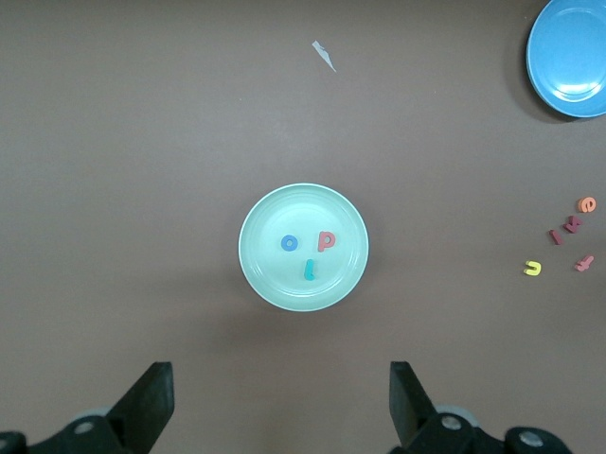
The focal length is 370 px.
From the wrist camera view, how far is the green plate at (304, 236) from the fingertips in inches?
Answer: 16.4 inches.
